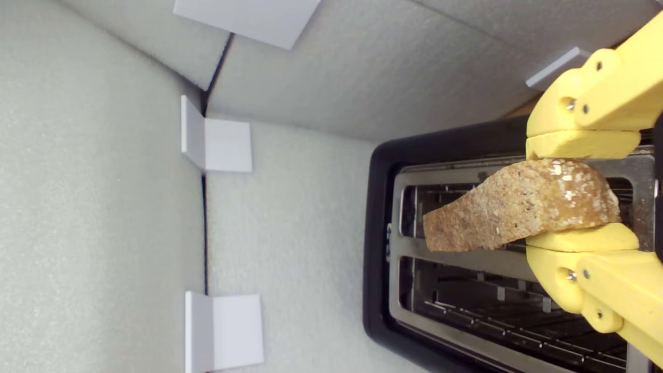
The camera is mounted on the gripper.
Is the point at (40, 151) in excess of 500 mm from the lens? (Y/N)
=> N
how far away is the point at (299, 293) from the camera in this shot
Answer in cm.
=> 54.0 cm.
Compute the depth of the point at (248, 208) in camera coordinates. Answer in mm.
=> Depth: 549 mm.
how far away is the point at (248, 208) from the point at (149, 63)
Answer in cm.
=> The distance is about 22.0 cm.
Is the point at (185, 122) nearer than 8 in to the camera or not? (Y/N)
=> N
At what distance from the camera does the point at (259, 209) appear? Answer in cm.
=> About 55.6 cm from the camera.
